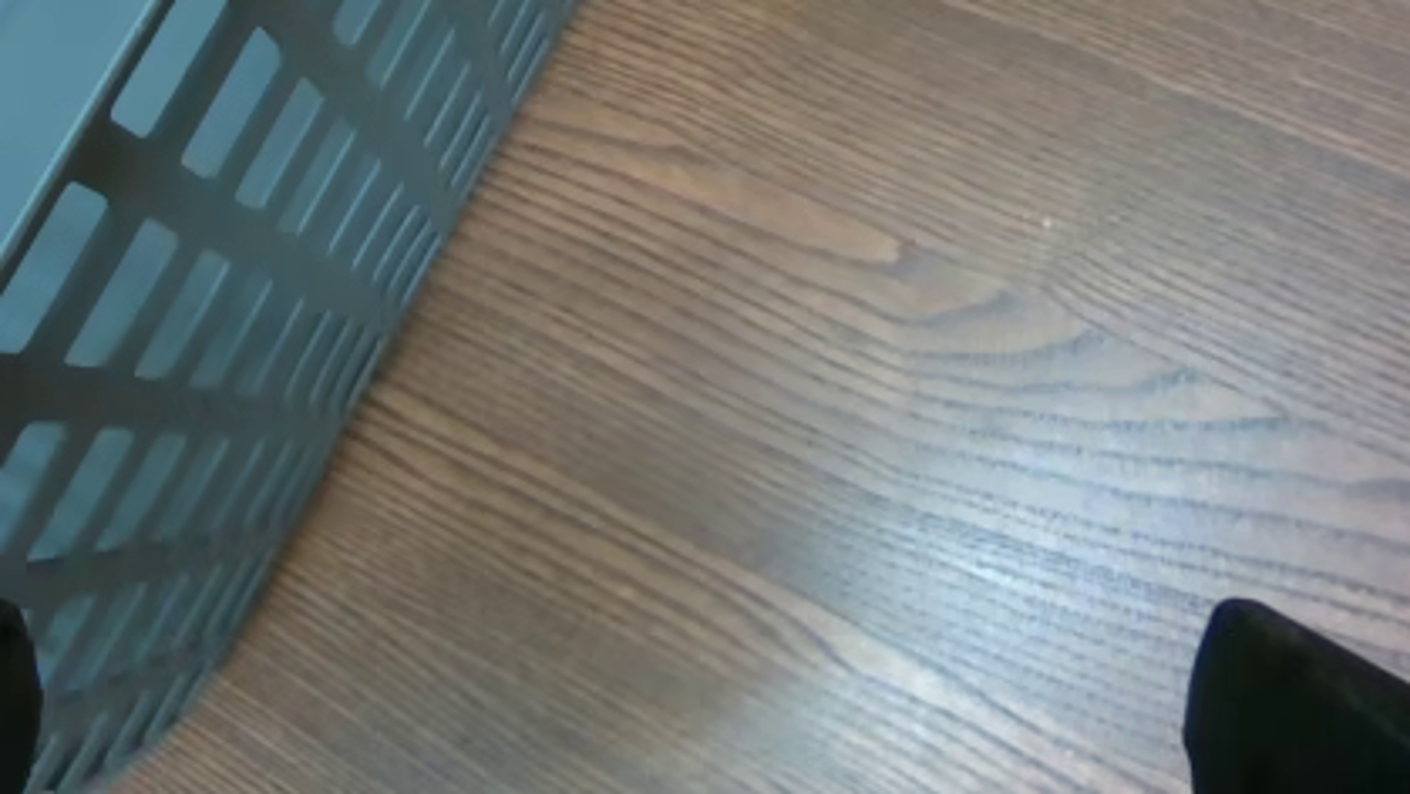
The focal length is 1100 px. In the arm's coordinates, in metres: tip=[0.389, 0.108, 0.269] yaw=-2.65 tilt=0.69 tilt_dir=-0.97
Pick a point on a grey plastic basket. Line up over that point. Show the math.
Grey plastic basket: at (42, 18)
Going straight down, the gripper lands at: (671, 568)
Error right in the picture ≈ -0.068 m
Error up in the picture ≈ 0.070 m
Picture right, in the arm's axes = (cos(yaw), sin(yaw)) = (cos(-2.65), sin(-2.65)) = (-0.882, -0.472)
Picture up, in the arm's axes = (-sin(yaw), cos(yaw)) = (0.472, -0.882)
Move = error right · picture right + error up · picture up = -0.068 · (-0.882, -0.472) + 0.070 · (0.472, -0.882) = (0.093, -0.030) m
Target = tip + move = (0.389, 0.108) + (0.093, -0.030) = (0.482, 0.078) m
Distance to move = √(0.093² + (-0.030)²) = 0.098 m
Lined up before moving (within 0.02 m)? 0.098 ≥ 0.02, so no
